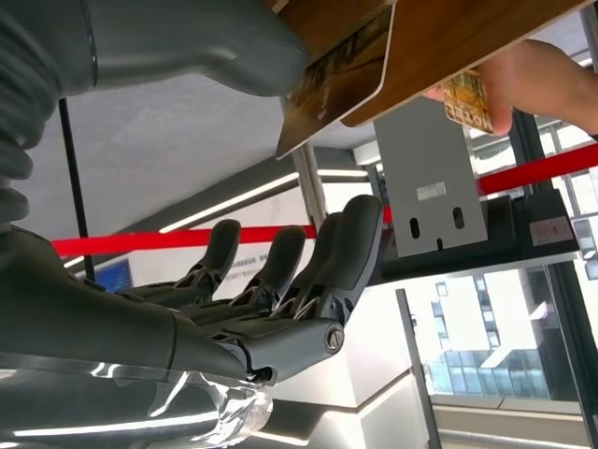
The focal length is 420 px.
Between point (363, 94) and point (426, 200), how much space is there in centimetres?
86.1

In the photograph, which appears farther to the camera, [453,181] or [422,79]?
[453,181]

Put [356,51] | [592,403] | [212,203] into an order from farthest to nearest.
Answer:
[212,203] > [592,403] > [356,51]

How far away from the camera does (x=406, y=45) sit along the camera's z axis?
0.529 feet

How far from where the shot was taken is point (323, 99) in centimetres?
14.6

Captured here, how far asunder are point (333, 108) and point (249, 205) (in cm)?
331.8

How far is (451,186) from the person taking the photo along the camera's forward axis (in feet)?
2.98

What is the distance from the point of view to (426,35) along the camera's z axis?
0.15 m

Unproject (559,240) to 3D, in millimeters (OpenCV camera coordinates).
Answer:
(507, 32, 803)

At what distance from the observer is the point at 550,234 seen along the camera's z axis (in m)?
0.83

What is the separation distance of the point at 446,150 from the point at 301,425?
2997 millimetres

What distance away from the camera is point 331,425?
3.12 metres

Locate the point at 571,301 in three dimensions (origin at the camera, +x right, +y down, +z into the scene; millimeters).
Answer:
(1882, 533, 2841)

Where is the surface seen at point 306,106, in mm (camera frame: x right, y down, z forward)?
(3, -44, 156)

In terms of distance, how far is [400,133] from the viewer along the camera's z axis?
3.256ft

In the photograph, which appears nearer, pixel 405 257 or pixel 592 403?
pixel 405 257

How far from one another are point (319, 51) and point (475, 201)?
811mm

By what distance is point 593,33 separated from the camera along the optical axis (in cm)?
78.1

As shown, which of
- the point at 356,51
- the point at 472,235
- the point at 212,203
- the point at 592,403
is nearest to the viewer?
the point at 356,51

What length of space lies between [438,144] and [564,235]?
315 millimetres

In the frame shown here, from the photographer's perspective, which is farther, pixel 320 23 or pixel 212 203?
pixel 212 203

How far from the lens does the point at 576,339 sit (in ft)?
9.20

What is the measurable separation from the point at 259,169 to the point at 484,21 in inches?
128.78
